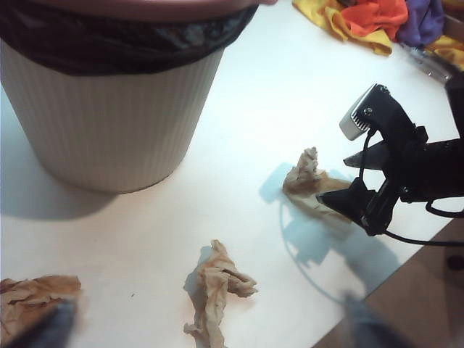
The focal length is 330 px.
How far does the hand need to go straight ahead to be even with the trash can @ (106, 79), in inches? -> 6.5 inches
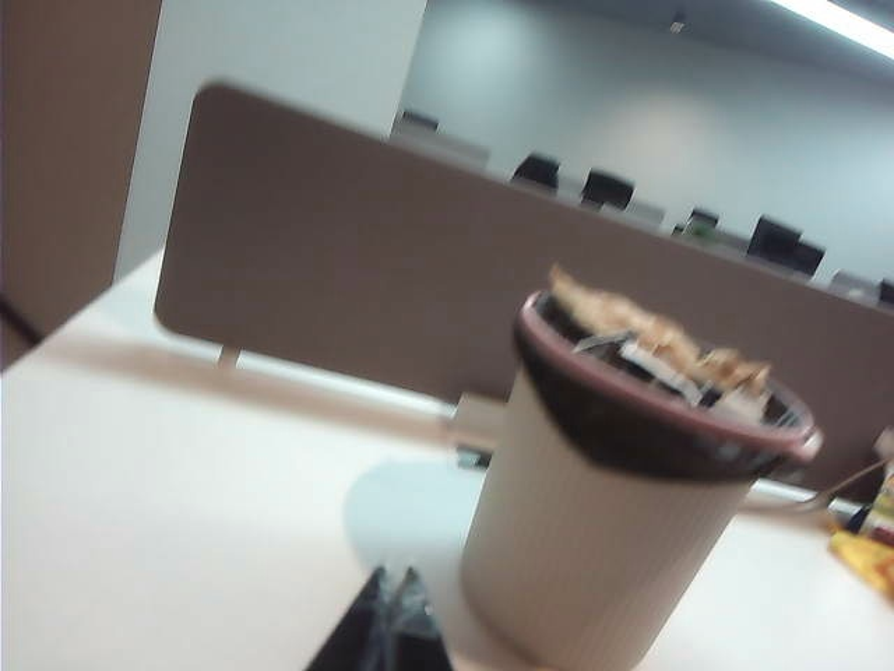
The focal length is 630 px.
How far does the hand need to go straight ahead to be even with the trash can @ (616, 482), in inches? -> 11.6 inches
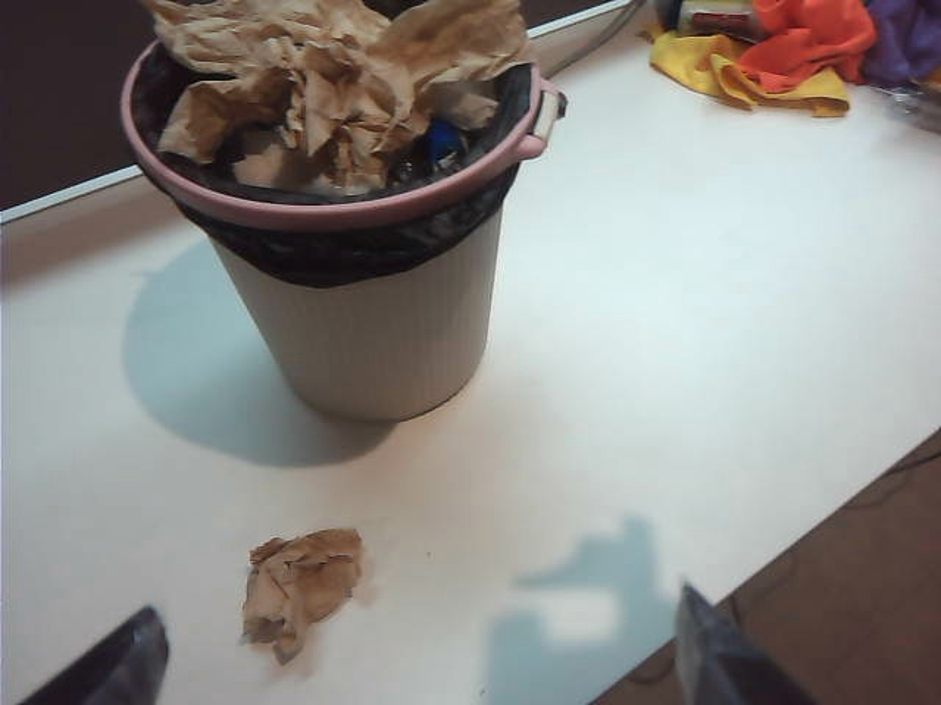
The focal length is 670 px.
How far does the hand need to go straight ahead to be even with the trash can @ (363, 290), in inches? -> 12.2 inches
